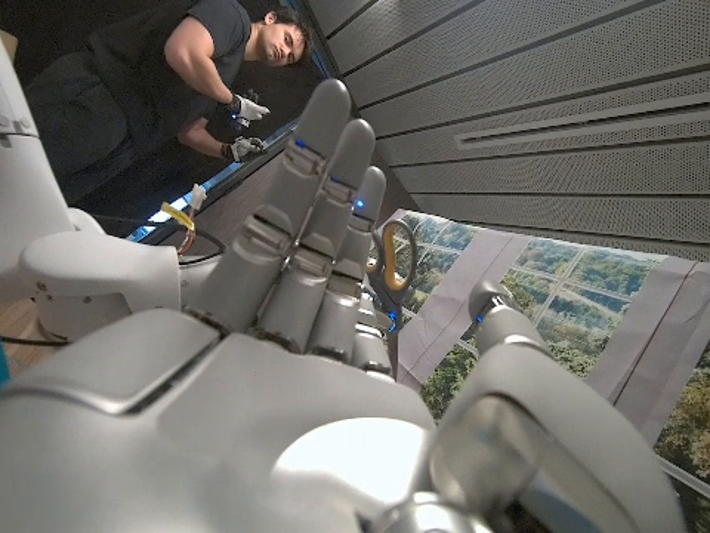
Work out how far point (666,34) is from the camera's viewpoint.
about 0.901 m
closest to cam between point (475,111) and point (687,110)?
point (687,110)
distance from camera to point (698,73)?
about 0.894 m
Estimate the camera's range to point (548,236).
about 1.632 m
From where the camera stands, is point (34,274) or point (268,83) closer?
point (34,274)
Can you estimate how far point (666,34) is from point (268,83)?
about 1.764 m
